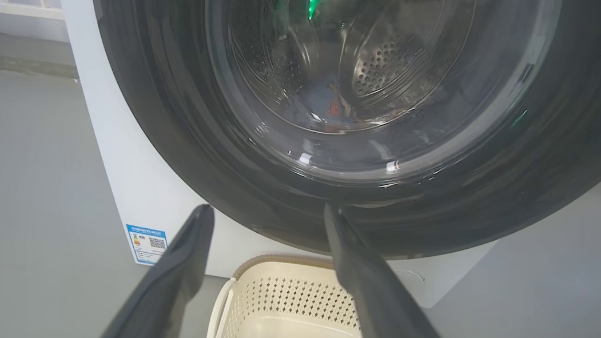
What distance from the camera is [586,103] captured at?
0.24 m

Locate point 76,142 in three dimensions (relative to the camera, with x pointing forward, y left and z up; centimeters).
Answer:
(72.4, 63.1, 7.5)

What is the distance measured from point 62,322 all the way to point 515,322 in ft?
2.67

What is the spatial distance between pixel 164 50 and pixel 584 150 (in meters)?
0.39

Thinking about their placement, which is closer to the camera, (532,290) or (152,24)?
(152,24)

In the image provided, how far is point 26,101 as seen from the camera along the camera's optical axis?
80.4 centimetres

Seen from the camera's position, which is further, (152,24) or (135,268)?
(135,268)

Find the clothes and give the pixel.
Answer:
[326, 106]

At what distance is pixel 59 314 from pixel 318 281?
0.42 meters

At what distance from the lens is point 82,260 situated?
0.49 meters

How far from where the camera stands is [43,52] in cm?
92.6

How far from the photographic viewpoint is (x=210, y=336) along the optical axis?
0.31 meters

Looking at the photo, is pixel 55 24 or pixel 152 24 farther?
pixel 55 24

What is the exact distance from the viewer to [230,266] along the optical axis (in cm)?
47.4

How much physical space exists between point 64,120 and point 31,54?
0.41 metres

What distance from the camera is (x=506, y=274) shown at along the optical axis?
2.169ft

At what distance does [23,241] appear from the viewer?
1.605 feet

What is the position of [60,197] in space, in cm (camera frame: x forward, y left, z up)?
(58.9, 55.0, -6.6)
